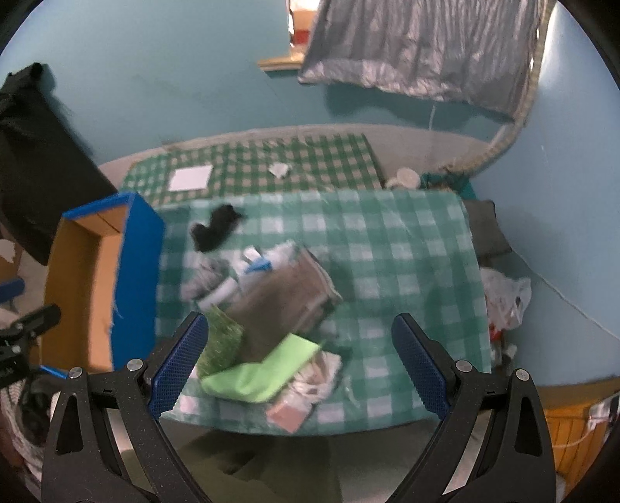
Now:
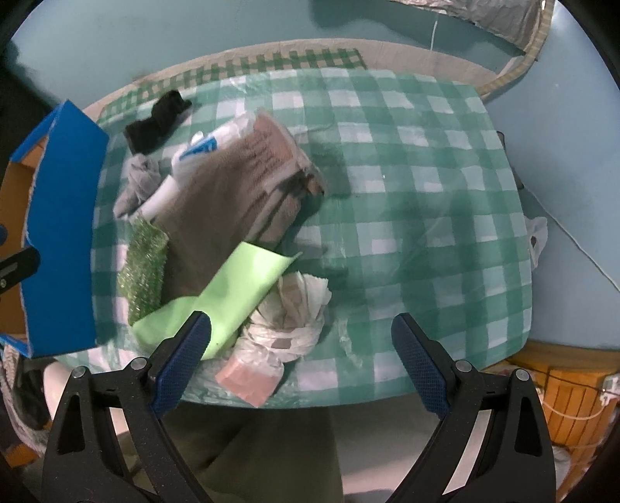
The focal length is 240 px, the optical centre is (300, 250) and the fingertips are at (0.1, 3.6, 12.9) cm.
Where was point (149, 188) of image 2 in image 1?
[213, 283]
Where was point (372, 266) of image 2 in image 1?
[367, 345]
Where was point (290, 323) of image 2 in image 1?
[318, 380]
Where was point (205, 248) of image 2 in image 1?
[265, 335]
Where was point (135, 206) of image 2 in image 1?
[202, 294]
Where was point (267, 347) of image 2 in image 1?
[303, 393]
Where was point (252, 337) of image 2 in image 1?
[294, 388]
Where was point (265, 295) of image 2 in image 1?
[304, 364]
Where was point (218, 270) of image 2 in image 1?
[273, 348]
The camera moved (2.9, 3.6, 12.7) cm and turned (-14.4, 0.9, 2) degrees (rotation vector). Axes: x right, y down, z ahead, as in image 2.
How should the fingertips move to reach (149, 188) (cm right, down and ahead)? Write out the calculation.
Same point in image 1: (213, 283)
Lens distortion: too large to triangulate
Depth ≈ 21.3 cm
Right of the camera ≈ -16.1 cm
Down from the camera ≈ -6.6 cm
From the fingertips = (right, down, depth) - fingertips = (-16.1, -6.6, 21.3) - (0.1, 3.6, 12.9) = (-16.2, -10.2, 8.4) cm
Would closing now pinch that exact spot? no
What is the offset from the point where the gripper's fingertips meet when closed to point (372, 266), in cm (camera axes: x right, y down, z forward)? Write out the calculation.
Same point in image 1: (367, 345)
Lens distortion: too large to triangulate
Depth ≈ 21.1 cm
Right of the camera ≈ 6.6 cm
Down from the camera ≈ 1.4 cm
From the fingertips = (right, down, depth) - fingertips = (6.6, 1.4, 21.1) - (0.1, 3.6, 12.9) = (6.5, -2.2, 8.2) cm
Would closing now pinch that exact spot? no
